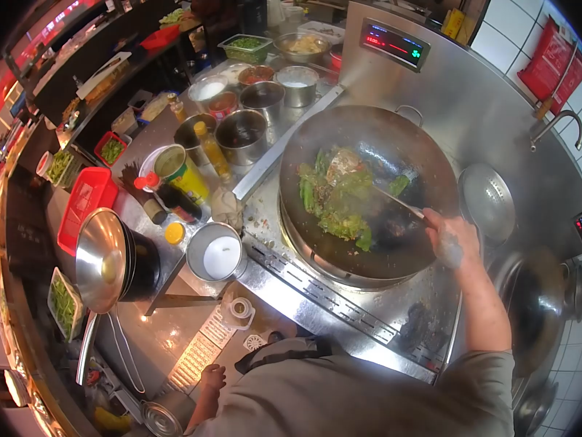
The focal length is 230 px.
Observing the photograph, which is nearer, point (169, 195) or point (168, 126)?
point (169, 195)

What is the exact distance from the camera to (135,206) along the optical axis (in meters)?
0.70

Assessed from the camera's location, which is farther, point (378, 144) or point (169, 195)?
point (378, 144)

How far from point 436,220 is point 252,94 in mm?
671

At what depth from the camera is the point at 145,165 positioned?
66.2 centimetres

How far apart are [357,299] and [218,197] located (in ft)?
1.60

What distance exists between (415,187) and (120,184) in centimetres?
104.9

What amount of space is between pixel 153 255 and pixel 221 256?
0.796 ft

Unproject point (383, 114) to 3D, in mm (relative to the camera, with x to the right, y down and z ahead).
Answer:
(284, -328, 605)

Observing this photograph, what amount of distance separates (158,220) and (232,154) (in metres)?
0.32

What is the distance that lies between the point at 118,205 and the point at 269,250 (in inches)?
25.63

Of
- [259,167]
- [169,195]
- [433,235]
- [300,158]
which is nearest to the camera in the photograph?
[433,235]

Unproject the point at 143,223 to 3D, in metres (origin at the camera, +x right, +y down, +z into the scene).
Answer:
(-0.509, 0.013, 0.656)

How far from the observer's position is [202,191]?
65.9 centimetres

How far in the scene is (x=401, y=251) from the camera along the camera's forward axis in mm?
554

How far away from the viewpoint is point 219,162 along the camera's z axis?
627mm

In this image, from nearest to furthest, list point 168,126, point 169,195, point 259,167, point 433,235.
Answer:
point 433,235, point 169,195, point 259,167, point 168,126

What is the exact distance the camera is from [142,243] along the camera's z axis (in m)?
0.58

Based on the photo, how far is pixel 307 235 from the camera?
20.35 inches

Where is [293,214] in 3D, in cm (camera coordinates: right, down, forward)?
(0.6, -0.9, 53.3)

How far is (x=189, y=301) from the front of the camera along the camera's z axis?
0.96 meters

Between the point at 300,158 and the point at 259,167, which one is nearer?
the point at 300,158

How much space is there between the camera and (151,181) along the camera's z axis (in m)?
0.43
